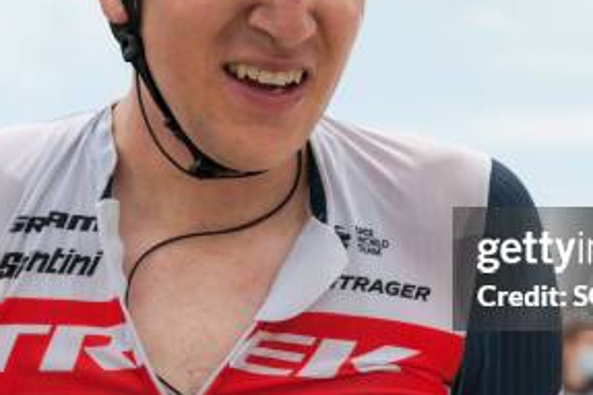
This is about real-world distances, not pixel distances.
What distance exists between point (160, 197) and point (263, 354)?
0.43m

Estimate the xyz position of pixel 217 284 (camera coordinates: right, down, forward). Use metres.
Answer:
(-0.17, 0.18, 3.41)

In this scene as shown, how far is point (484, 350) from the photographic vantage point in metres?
3.42

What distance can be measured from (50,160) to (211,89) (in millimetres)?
503

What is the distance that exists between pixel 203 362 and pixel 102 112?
2.31 feet

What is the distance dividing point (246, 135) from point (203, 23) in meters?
0.24

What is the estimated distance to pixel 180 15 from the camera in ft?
10.5

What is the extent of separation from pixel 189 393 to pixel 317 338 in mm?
295

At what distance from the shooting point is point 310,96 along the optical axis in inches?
125

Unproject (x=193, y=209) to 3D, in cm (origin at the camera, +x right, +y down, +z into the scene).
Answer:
(-22, 3, 348)

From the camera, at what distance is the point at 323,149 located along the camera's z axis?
362 centimetres

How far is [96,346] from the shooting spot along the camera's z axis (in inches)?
129

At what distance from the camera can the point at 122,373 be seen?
3279 mm

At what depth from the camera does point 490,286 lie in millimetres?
3457

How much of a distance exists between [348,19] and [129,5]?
0.55 meters

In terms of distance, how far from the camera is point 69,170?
351cm

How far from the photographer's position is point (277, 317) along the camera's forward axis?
3.32 metres

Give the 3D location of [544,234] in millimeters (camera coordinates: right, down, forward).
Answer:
(573, 86, 3673)
